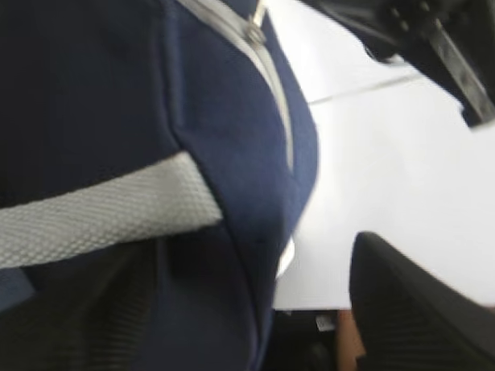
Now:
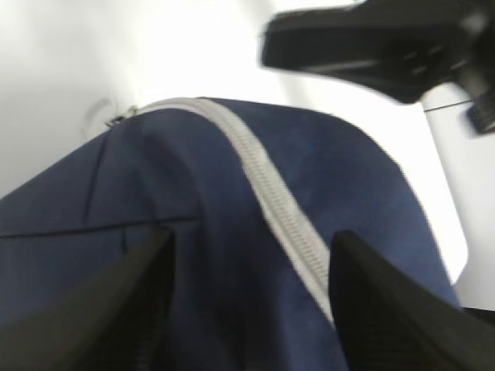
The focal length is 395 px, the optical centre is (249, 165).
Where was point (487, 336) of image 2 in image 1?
on the gripper
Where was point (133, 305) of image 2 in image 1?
on the gripper
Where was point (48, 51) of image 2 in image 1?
out of view
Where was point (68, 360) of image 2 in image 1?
on the gripper
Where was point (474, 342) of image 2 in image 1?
on the gripper
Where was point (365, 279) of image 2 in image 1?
on the gripper
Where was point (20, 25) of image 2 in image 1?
out of view
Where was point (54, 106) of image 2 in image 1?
out of view
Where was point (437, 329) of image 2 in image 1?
on the gripper
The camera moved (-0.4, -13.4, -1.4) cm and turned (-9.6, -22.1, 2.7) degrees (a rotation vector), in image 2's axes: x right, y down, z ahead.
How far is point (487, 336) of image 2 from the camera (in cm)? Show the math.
Match in image 1: it moves with the camera, so can't triangulate
Depth ≈ 6.7 cm
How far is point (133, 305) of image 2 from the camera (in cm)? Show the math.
Match in image 1: it moves with the camera, so can't triangulate
Depth ≈ 8.1 cm
